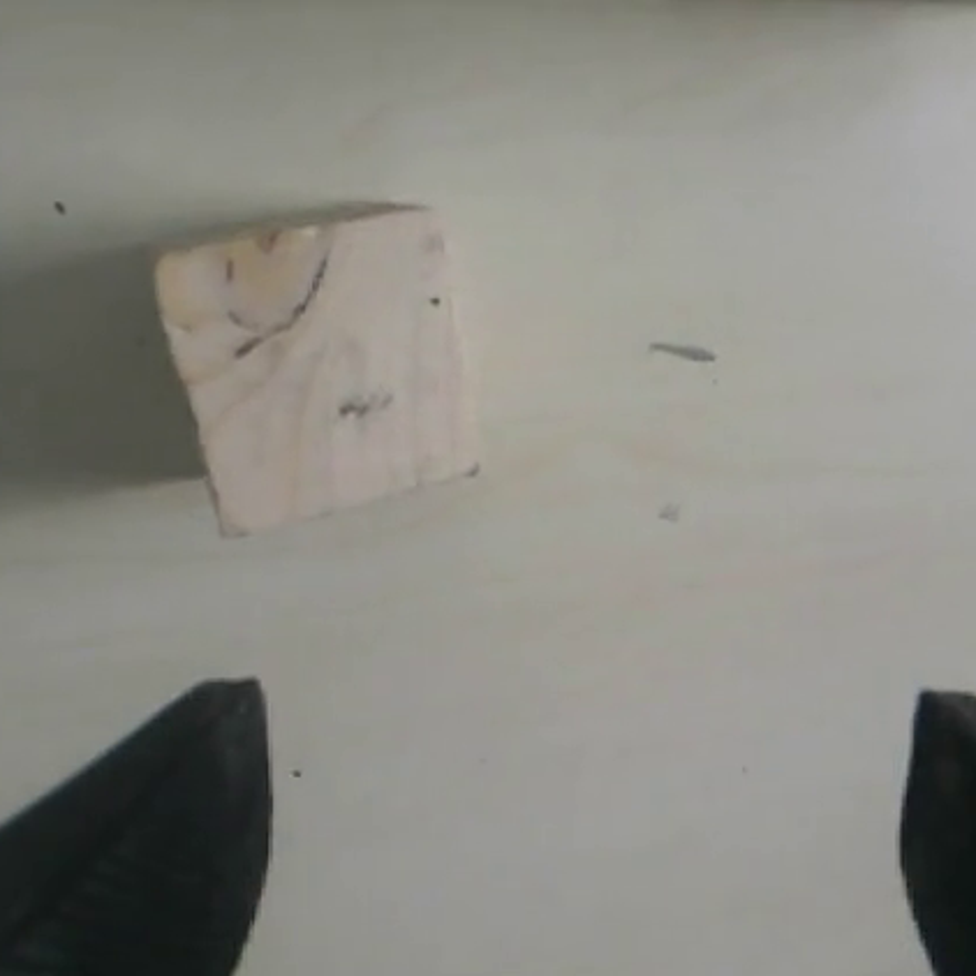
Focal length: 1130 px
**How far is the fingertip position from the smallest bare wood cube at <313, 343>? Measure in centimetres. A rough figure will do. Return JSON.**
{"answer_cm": 7}

